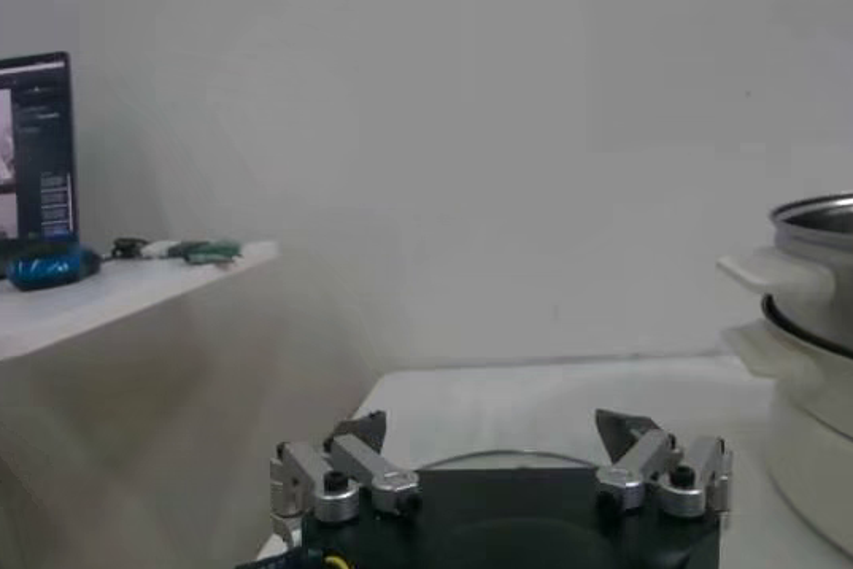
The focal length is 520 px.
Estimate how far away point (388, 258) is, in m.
0.71
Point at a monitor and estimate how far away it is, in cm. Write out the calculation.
Position in the image: (13, 159)
Endpoints: (7, 60), (15, 245)
Size in the image = sqrt((15 - 7)**2 + (245 - 60)**2) = 185 px
Actual size ~ 23.2 cm
Depth = focal length * actual size / size in the image = 520 * 23.2 / 185 = 65.2 cm
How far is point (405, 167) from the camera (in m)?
0.68
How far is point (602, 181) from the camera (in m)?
0.65
